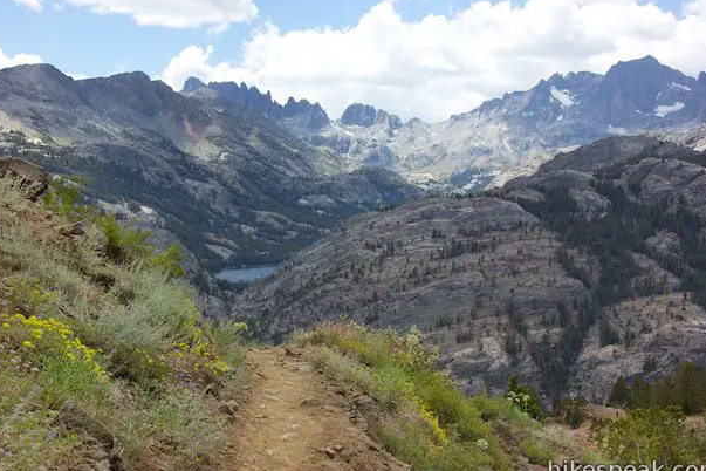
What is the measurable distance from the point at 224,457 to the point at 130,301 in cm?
418

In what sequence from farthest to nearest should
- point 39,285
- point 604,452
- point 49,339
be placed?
1. point 604,452
2. point 39,285
3. point 49,339

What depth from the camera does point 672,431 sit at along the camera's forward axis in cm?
1892

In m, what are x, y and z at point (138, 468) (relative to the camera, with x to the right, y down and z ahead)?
(-2.39, 2.59, 6.52)

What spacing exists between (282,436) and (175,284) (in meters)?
5.30

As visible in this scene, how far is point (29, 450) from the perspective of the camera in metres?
4.97

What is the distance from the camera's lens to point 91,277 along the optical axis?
1143 cm

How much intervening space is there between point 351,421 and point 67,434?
6.22m

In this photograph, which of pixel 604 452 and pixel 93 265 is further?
pixel 604 452

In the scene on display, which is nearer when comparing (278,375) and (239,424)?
(239,424)

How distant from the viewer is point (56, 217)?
42.9 ft

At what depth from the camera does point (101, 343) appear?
8.69 m

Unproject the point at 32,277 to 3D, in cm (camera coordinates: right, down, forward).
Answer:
(-507, 66, 920)

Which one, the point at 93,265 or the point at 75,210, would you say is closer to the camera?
the point at 93,265

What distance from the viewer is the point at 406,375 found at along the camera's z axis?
1584 cm

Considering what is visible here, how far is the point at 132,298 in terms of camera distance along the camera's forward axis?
37.8ft

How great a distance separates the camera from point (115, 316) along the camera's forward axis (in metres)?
8.83

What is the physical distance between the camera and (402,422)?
12.3m

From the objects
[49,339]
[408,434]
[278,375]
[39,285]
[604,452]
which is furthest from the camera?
[604,452]

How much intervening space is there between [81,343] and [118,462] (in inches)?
93.2

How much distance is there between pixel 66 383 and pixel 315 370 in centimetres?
879

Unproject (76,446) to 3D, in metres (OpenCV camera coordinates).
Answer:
(-2.80, 2.14, 5.92)

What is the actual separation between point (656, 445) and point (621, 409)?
41.6 meters
